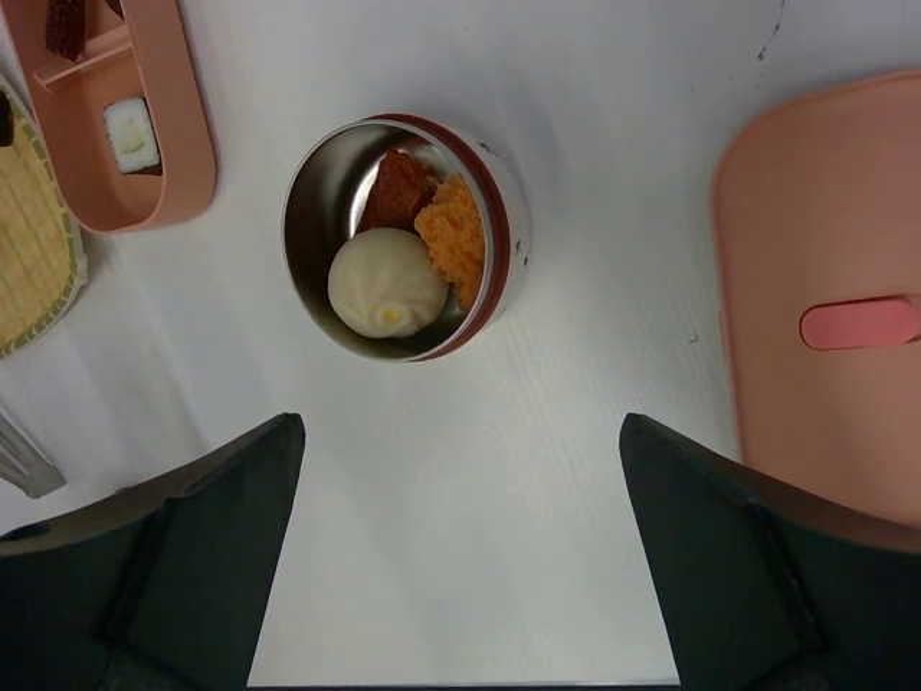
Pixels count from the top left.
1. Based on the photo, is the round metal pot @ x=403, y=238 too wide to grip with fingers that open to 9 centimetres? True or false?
True.
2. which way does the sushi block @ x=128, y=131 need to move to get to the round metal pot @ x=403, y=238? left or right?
right
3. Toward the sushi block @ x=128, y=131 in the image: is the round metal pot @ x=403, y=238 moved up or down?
up
